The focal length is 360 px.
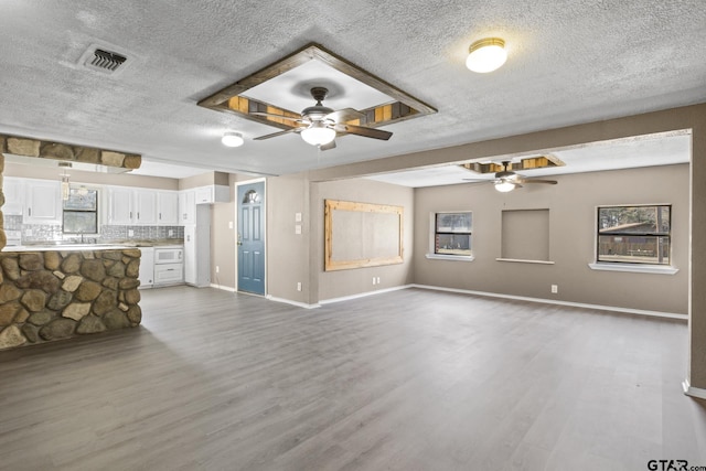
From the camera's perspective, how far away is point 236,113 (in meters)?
2.95

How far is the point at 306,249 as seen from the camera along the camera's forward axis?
6.07 metres

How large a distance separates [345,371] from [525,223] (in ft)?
17.3

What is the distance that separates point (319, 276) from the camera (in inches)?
247

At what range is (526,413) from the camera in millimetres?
2518

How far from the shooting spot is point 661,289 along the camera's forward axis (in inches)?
215

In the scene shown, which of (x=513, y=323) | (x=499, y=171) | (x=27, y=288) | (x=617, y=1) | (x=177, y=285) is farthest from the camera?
(x=177, y=285)

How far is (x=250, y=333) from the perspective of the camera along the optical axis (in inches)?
174

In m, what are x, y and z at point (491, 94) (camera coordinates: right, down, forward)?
(1.06, -1.08, 2.72)

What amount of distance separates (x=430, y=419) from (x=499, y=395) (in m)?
0.72

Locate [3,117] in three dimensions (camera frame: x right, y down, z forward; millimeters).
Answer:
(-3173, -1073, 3244)

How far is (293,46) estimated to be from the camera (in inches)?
79.0

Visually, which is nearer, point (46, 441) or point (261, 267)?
point (46, 441)

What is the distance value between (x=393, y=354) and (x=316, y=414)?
1.39 m

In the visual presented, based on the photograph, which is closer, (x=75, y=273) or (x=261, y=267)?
(x=75, y=273)

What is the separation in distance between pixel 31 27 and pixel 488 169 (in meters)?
5.78

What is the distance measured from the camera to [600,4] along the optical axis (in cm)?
163

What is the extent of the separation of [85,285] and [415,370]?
4.09 m

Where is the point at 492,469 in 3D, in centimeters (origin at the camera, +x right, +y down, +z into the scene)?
(75, 126, 192)

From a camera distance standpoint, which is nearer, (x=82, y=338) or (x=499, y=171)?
(x=82, y=338)

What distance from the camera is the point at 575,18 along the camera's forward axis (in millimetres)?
1732

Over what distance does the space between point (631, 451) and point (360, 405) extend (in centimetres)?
166

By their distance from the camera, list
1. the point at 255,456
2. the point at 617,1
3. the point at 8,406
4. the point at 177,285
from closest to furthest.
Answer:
the point at 617,1
the point at 255,456
the point at 8,406
the point at 177,285
